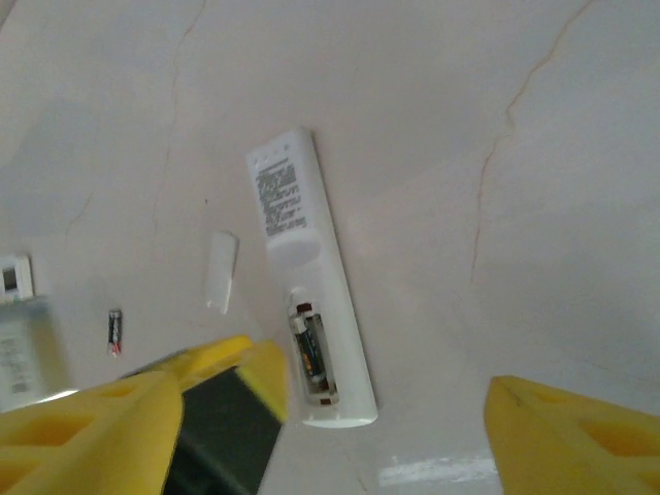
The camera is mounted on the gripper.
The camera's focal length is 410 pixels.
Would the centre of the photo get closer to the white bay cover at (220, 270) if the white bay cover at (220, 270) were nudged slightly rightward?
yes
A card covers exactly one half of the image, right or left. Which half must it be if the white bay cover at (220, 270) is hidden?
left
